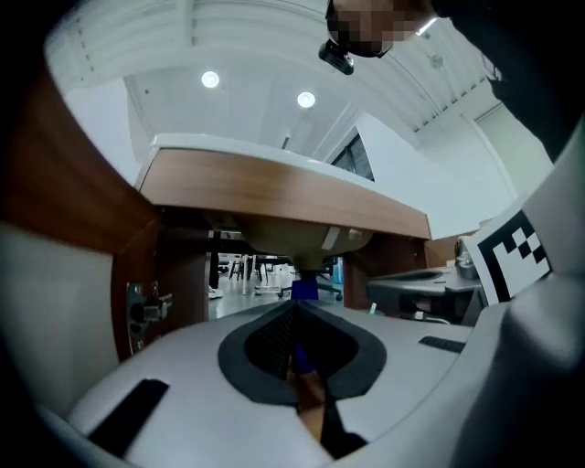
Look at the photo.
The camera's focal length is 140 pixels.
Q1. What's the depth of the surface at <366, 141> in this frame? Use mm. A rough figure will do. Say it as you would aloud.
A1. three thousand sixteen millimetres

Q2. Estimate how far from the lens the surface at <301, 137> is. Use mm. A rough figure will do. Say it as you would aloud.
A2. four thousand seven hundred ninety-eight millimetres

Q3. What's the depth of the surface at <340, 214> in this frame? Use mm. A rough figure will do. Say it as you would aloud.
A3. one hundred seventy-seven millimetres

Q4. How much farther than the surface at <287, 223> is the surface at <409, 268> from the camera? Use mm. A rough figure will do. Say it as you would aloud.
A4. seventy-nine millimetres

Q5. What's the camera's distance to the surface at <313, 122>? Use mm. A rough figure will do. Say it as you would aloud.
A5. four thousand one hundred forty-two millimetres

